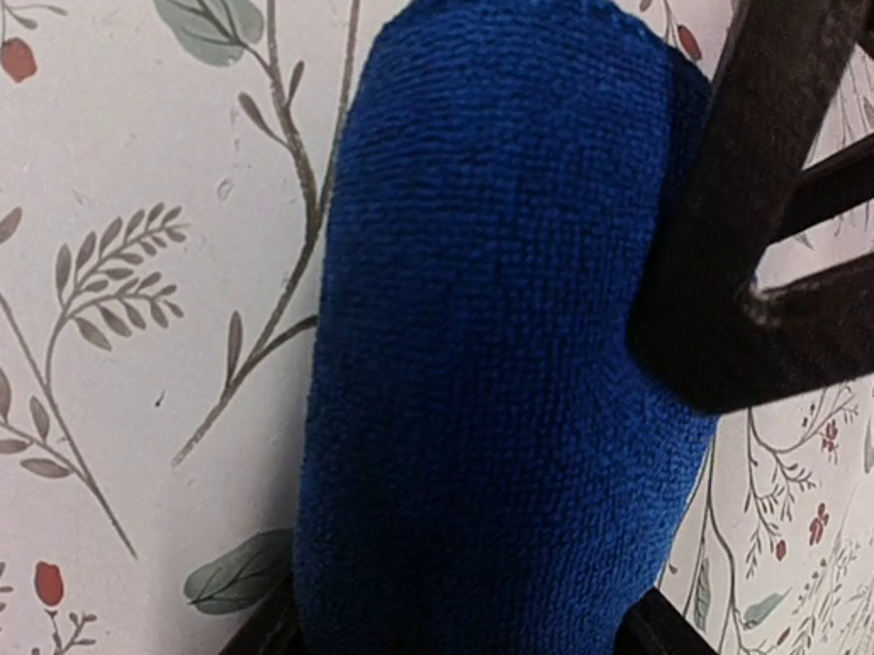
Q: how far are the fingertips from the blue cloth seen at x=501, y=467? Measure in centimetres. Number only.
=> 4.6
